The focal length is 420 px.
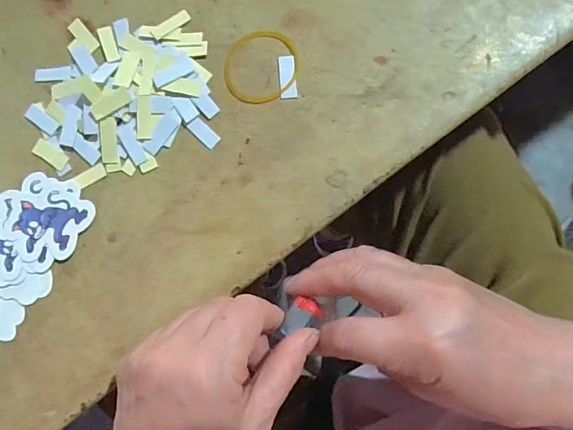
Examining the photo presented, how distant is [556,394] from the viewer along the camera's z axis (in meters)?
0.211

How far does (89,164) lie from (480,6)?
0.890 ft

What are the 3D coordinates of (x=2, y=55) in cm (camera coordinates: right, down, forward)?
(-21.0, -11.8, 29.5)

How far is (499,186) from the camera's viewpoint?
37.5cm

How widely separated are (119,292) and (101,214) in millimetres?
55

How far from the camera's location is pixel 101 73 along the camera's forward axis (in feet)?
0.899

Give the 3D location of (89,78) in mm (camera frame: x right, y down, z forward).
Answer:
(-130, -90, 269)

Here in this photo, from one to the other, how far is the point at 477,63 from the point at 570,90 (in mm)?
763

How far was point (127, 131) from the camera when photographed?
0.276 metres

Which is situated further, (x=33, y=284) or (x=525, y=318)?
(x=33, y=284)

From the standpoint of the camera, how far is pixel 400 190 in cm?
40.7

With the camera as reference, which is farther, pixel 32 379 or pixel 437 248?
pixel 437 248

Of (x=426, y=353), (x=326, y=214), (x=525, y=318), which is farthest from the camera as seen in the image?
(x=326, y=214)

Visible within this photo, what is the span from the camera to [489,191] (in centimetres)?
37.5

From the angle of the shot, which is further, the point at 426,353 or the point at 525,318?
the point at 525,318

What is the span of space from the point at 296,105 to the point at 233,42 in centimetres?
6.2

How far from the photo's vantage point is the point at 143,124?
0.274 meters

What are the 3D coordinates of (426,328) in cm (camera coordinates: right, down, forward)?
(6.5, 5.3, 20.3)

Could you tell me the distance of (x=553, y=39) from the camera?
10.30 inches

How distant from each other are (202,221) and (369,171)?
0.111 m

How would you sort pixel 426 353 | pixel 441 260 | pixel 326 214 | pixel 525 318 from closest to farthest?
pixel 426 353 → pixel 525 318 → pixel 326 214 → pixel 441 260

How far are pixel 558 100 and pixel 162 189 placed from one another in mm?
891

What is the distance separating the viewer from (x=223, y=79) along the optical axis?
27.9 centimetres
